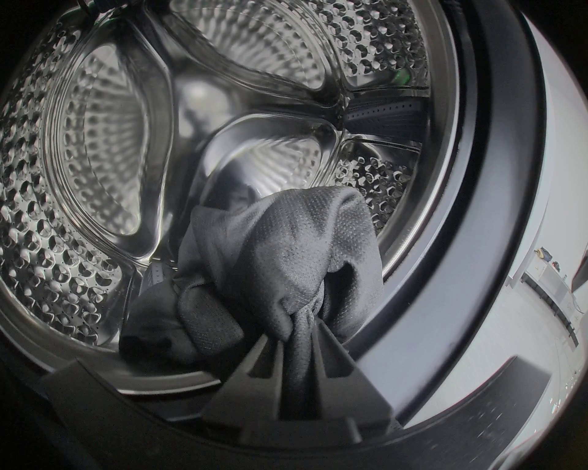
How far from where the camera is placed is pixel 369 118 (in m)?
0.204

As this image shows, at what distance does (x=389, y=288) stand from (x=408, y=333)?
0.106ft

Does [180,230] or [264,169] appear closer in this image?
[180,230]

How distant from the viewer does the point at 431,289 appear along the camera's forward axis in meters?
0.082

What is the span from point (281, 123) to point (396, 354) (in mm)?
293

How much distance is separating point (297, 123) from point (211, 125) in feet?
0.458

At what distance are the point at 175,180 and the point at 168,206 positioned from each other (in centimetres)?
4.0

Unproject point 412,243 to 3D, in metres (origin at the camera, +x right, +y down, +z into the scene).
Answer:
(0.087, 0.006, 0.100)

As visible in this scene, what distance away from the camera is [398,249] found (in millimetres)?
104

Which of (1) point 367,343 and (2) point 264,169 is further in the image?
(2) point 264,169

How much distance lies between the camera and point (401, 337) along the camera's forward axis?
0.075 m

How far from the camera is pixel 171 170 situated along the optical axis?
6.34 inches

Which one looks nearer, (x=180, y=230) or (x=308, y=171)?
(x=180, y=230)

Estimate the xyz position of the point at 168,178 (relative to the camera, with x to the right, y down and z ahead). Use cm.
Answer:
(-15.9, -7.2, 16.5)

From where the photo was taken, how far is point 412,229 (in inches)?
4.02

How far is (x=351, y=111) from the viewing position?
0.228 m

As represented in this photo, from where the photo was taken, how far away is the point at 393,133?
0.625ft

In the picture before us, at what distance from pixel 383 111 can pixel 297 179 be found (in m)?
0.190

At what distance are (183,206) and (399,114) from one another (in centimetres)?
32.9

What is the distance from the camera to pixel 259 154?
235mm

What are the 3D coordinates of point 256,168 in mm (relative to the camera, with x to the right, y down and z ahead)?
(-63, -112, 254)

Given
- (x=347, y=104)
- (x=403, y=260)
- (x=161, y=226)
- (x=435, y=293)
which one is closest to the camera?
(x=435, y=293)

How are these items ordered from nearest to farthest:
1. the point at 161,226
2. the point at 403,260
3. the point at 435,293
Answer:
the point at 435,293 → the point at 403,260 → the point at 161,226
